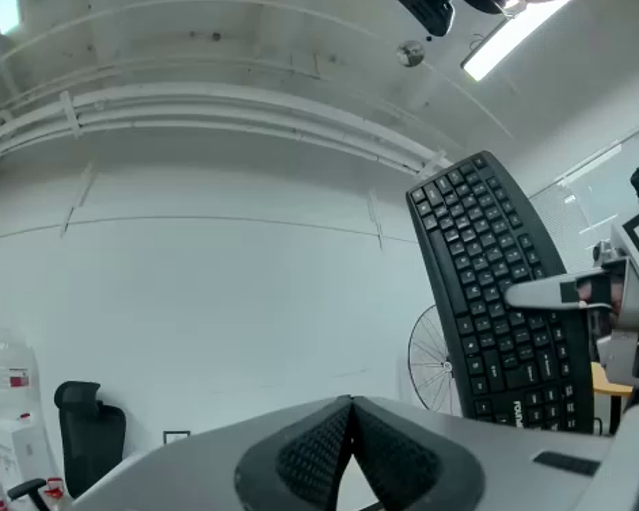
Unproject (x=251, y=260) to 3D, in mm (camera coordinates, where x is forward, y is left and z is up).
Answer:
(1340, 445, -29)

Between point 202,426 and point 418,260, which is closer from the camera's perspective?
point 202,426

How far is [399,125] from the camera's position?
83.54 inches

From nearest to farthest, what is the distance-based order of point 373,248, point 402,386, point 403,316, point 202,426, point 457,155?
point 202,426
point 402,386
point 403,316
point 373,248
point 457,155

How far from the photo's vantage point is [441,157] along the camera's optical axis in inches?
63.69

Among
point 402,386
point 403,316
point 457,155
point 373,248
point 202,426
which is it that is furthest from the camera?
point 457,155

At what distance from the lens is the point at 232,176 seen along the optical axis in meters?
1.605

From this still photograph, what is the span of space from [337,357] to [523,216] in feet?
4.125

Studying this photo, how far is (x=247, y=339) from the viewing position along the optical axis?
111.3cm

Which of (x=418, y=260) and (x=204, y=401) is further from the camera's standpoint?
(x=418, y=260)

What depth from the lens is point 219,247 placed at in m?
1.316

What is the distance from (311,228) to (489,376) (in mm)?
1502

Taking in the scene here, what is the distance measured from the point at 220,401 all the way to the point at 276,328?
530 mm

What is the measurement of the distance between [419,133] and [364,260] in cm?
181.7

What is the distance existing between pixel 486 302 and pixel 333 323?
3.932ft

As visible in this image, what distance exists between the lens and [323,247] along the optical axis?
154.6cm

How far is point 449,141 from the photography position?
7.154 ft

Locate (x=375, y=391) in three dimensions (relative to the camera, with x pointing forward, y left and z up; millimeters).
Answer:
(1148, -358, -911)

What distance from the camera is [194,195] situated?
1.436 metres

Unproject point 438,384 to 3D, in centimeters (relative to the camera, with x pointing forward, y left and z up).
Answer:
(122.2, -92.2, -99.3)

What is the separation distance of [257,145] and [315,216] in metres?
0.925

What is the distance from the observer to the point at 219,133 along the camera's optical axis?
179.5cm

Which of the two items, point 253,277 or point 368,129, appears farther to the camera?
point 368,129
